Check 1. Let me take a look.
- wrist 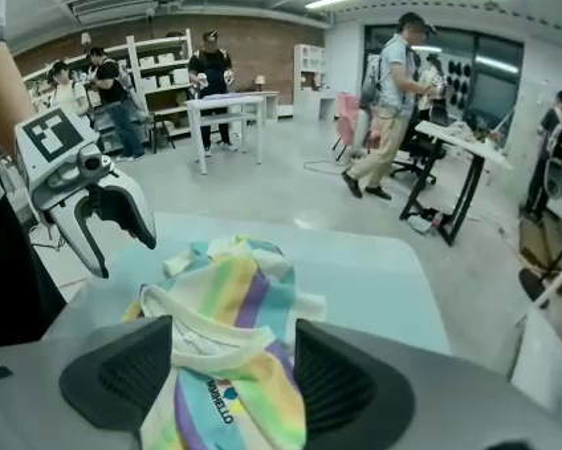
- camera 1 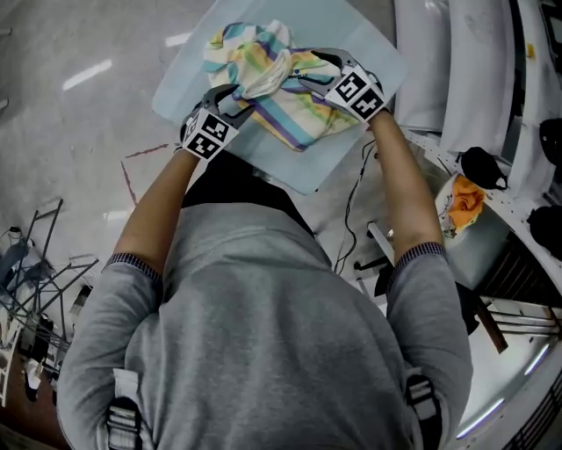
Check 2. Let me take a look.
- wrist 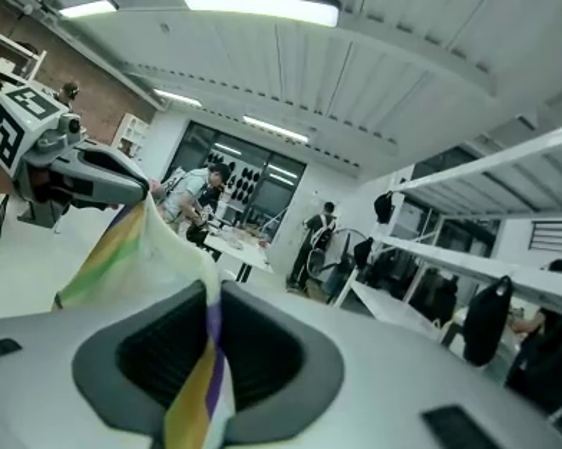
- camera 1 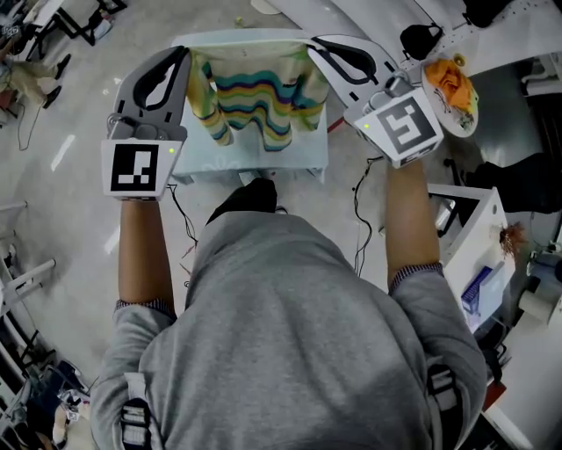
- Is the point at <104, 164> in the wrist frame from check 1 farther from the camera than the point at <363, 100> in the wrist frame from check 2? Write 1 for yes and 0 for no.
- 0
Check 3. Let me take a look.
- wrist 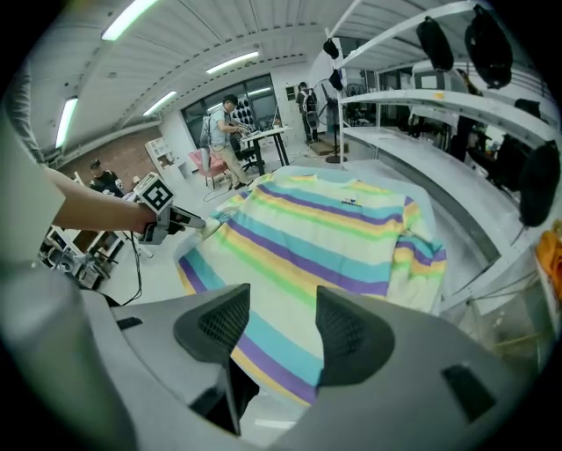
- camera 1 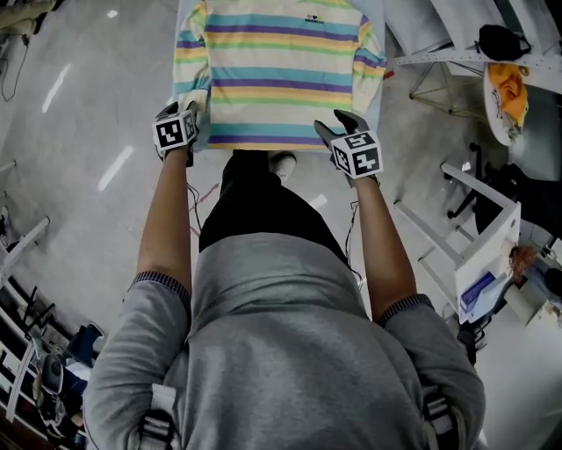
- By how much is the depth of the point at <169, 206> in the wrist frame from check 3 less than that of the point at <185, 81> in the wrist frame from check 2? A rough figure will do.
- 2.8m.
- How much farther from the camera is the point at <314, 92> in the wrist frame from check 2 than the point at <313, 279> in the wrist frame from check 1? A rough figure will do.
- 2.2m.
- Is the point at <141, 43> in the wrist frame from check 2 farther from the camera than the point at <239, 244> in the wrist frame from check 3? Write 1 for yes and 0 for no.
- 1
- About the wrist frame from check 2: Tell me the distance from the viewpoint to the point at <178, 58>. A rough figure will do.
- 2.4m.
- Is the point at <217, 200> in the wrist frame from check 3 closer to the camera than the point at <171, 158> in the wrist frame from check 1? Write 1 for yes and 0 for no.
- 1
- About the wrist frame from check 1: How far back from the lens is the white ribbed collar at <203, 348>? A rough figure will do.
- 0.2m.
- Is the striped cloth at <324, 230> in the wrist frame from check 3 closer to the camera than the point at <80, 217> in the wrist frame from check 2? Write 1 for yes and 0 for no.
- 1
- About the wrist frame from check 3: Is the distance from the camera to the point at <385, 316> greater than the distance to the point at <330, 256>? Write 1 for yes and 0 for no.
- 0
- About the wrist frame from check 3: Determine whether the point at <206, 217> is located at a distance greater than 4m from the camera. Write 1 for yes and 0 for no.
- 0
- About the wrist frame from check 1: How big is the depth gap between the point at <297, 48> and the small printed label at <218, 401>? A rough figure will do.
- 3.8m.
